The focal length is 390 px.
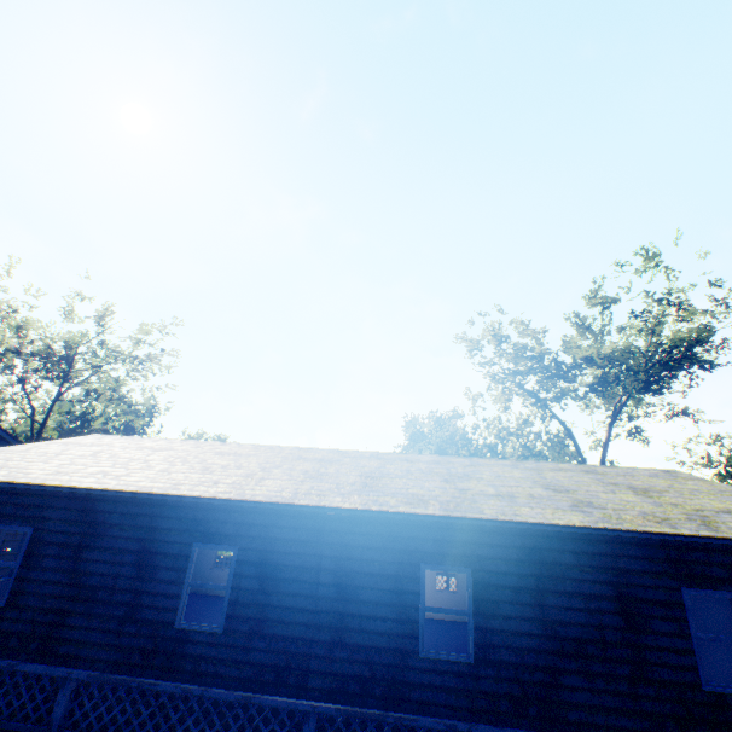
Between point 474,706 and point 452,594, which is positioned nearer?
point 474,706

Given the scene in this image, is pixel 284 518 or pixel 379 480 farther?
pixel 379 480

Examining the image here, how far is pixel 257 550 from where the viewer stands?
8485 millimetres

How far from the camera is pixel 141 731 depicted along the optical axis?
7.48m

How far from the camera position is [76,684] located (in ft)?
26.1

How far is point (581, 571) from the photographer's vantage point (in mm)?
7793

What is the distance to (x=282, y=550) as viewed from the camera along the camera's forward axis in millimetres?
8438

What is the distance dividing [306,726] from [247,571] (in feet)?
9.51

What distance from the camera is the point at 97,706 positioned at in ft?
29.0

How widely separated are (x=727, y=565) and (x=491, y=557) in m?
4.53

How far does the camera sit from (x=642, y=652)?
7.21m

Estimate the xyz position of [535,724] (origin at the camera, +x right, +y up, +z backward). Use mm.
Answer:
(3026, -6400, -6948)

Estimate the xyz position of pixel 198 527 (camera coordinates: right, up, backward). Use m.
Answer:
(-3.78, -3.67, -8.78)

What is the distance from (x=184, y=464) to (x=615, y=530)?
10.1 metres

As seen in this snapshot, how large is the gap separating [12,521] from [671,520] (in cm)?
1438

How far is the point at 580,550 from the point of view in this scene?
26.1 ft

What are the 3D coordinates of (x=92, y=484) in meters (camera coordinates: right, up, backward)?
(-5.75, -2.53, -8.16)

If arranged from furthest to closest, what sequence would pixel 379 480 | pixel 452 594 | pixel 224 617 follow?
pixel 452 594 > pixel 379 480 > pixel 224 617

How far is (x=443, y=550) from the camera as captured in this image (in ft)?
26.8

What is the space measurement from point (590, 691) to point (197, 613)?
12.3 meters

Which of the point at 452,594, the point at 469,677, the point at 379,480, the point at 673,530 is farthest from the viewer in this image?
the point at 452,594

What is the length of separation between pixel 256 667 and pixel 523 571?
5.63 metres
